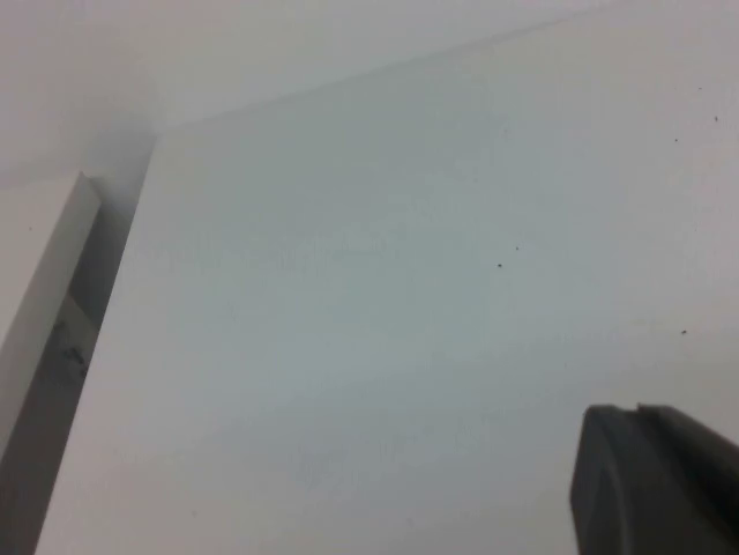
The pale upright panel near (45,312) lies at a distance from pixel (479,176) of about 32.3 cm.
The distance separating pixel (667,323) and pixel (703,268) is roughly 3.9 cm.
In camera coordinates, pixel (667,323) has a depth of 31.8 cm.
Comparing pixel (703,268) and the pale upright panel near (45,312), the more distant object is the pale upright panel near (45,312).
